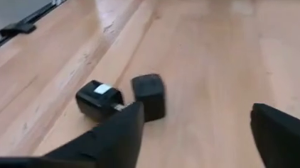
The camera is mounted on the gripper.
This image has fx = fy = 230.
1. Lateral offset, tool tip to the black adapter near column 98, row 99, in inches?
Left: 3 in
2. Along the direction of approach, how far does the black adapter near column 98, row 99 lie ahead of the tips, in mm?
105 mm
